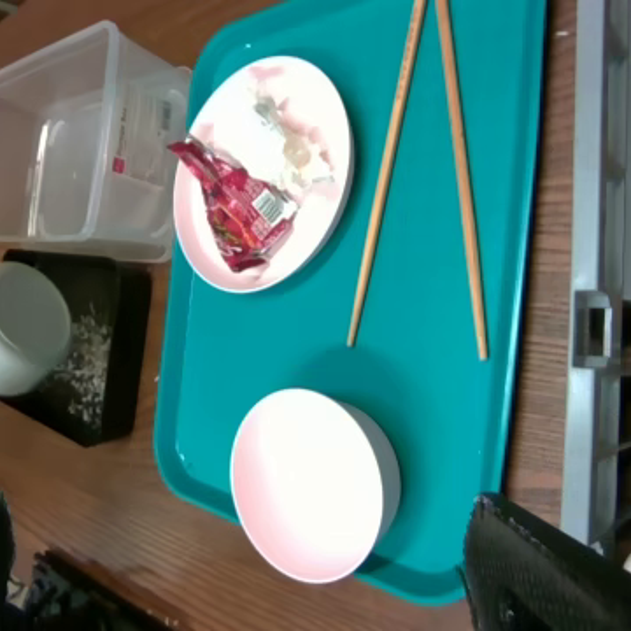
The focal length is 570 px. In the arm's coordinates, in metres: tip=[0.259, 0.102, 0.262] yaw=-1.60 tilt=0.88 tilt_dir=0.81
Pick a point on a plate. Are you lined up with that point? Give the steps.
Plate: at (233, 120)
Spot straight below the gripper: (588, 427)
Offset right in the picture ≈ -0.249 m
Offset up in the picture ≈ 0.242 m
Picture right, in the arm's axes = (cos(yaw), sin(yaw)) = (cos(-1.60), sin(-1.60)) = (-0.029, -1.000)
Picture up, in the arm's axes = (-sin(yaw), cos(yaw)) = (1.000, -0.029)
Move = offset right * picture right + offset up * picture up = -0.249 * (-0.029, -1.000) + 0.242 * (1.000, -0.029) = (0.249, 0.242) m
New position = tip + move = (0.259, 0.102) + (0.249, 0.242) = (0.508, 0.344) m
Length of the move = sqrt(0.249^2 + 0.242^2) = 0.347 m
Lined up (within 0.02 m)? 0.347 >= 0.02, so no
